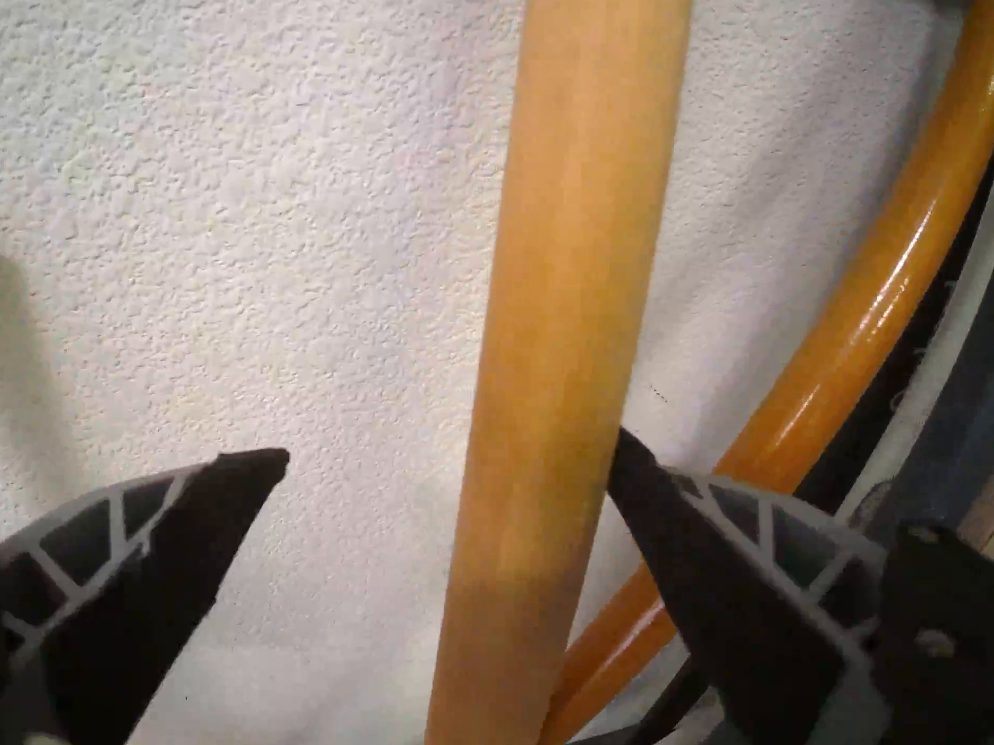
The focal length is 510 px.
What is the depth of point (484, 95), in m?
0.167
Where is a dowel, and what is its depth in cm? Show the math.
Position in the image: (575, 245)
Edges: (485, 321), (636, 342)
Apparent size = sqrt((636 - 485)**2 + (342 - 321)**2) = 152 px
Actual size ~ 2.9 cm
Depth = focal length * actual size / apparent size = 510 * 2.9 / 152 = 9.7 cm
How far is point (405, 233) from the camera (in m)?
0.186
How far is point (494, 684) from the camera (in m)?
0.107
